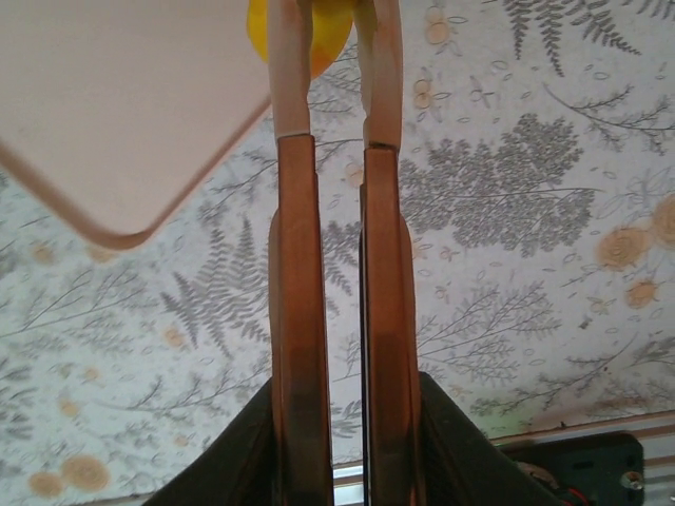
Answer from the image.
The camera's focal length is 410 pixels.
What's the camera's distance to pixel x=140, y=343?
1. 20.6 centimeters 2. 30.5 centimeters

2. 30.5 centimeters

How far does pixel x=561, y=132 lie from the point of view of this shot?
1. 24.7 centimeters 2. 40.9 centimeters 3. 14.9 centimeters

1. 24.7 centimeters

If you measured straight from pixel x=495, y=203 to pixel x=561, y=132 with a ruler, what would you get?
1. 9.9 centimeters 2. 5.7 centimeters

2. 5.7 centimeters

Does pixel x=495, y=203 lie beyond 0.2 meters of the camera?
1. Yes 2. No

1. Yes

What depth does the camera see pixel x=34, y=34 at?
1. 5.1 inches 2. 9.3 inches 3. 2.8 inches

2. 9.3 inches

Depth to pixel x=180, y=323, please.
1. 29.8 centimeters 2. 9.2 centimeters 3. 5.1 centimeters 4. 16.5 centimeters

1. 29.8 centimeters

